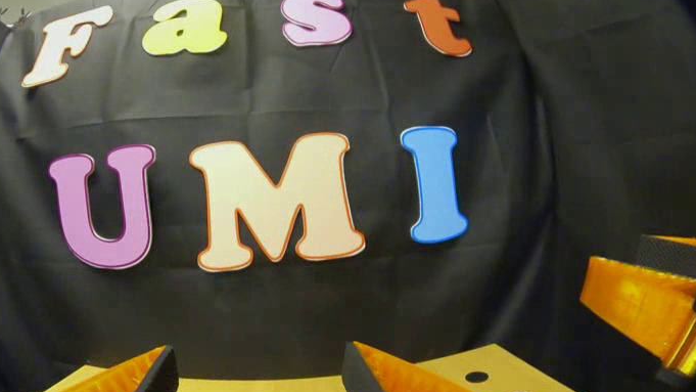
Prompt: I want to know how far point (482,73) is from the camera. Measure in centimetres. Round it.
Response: The camera is 83 cm from point (482,73).

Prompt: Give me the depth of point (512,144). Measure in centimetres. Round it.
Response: The camera is 80 cm from point (512,144).

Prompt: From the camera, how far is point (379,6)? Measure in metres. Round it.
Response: It's 0.79 m away.

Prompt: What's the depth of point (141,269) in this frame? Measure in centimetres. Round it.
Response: Estimated at 59 cm.

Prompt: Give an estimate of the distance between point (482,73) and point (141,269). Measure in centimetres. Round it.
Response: It's about 105 cm.

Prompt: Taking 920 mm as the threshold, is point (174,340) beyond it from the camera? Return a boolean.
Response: false

